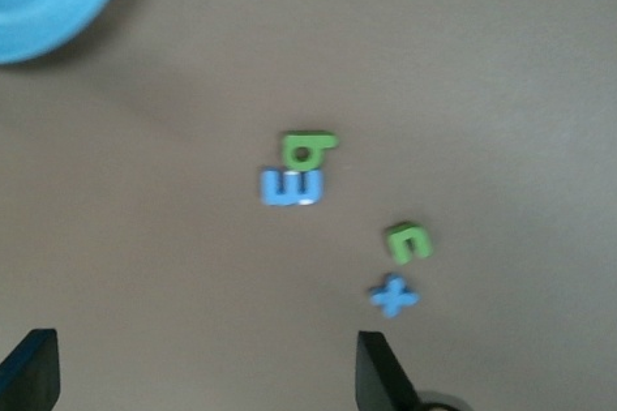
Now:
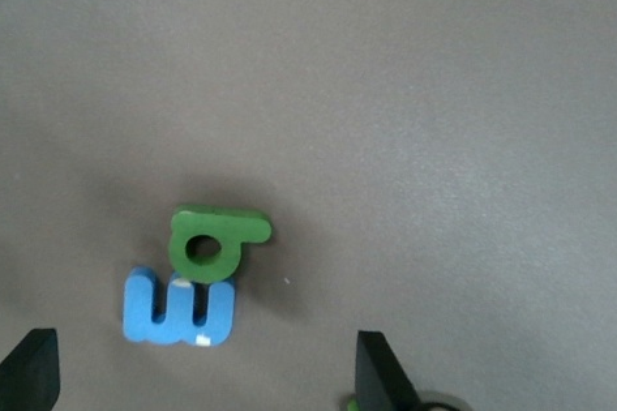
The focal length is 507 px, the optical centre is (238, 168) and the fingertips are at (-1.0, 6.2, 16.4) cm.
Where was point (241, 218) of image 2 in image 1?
[321, 135]
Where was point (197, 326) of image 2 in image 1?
[302, 194]
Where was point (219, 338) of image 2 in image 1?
[315, 199]
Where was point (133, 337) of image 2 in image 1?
[267, 203]
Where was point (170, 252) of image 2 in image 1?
[283, 157]
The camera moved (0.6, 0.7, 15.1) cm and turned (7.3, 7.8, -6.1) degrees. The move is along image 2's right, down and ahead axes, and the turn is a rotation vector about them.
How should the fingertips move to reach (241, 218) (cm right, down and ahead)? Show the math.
Match in image 1: (321, 135)
Lens distortion: small
With the camera's turn undone = (321, 135) rotated by (-7.3, -7.8, 6.1) degrees = (251, 205)
Shift in y = 205 - 218 = -13 px
Pixels from centre = 205 - 168 = 37 px
Depth = (focal length * move down - pixels from centre * move ahead) / shift = (507 * 0.7 - 37 * 15.1) / (-13) = (354.9 - 558.7) / (-13) = -203.8 / (-13) = 15.7 cm
Right of the camera = (x - centre x) * depth / focal length = (241 - 238) * 15.7 / 507 = 0.1 cm
Down from the camera = (y - centre y) * depth / focal length = (218 - 168) * 15.7 / 507 = 1.5 cm
Offset = (right, down, depth) - fingertips = (0.1, 1.5, 15.7) - (-1.0, 6.2, 16.4) = (1.1, -4.7, -0.7) cm
Between the fingers? no
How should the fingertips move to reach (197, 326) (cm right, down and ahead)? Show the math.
Match in image 1: (302, 194)
Lens distortion: small
With the camera's turn undone = (302, 194) rotated by (-7.3, -7.8, 6.1) degrees = (227, 262)
Shift in y = 262 - 326 = -64 px
Pixels from centre = 262 - 168 = 94 px
Depth = (focal length * move down - pixels from centre * move ahead) / shift = (507 * 0.7 - 94 * 15.1) / (-64) = (354.9 - 1419.4) / (-64) = -1064.5 / (-64) = 16.6 cm
Right of the camera = (x - centre x) * depth / focal length = (197 - 238) * 16.6 / 507 = -1.3 cm
Down from the camera = (y - centre y) * depth / focal length = (326 - 168) * 16.6 / 507 = 5.2 cm
Offset = (right, down, depth) - fingertips = (-1.3, 5.2, 16.6) - (-1.0, 6.2, 16.4) = (-0.3, -1.0, 0.2) cm
Between the fingers? maybe
